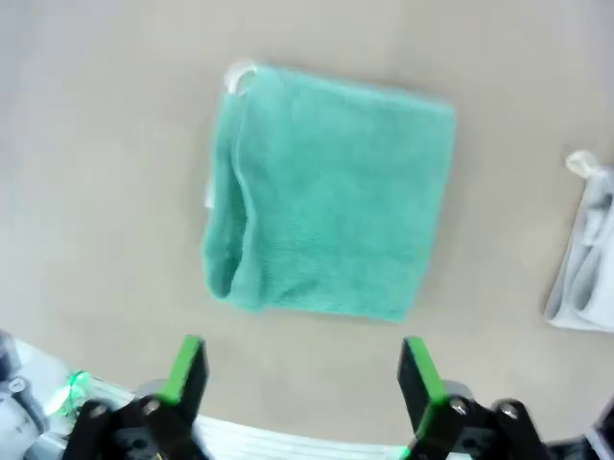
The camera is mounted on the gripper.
In the real scene, the spot at (372, 13) and the green towel @ (331, 191) are separated by 6 in, point to point.
From the lens, the spot at (59, 185) is about 11 in away.
From the lens, the green towel @ (331, 191) is about 10 in away.
From where the picture was taken, the spot at (584, 352) is about 12 in away.
Measured from the camera, the spot at (163, 50) is 9 in away.
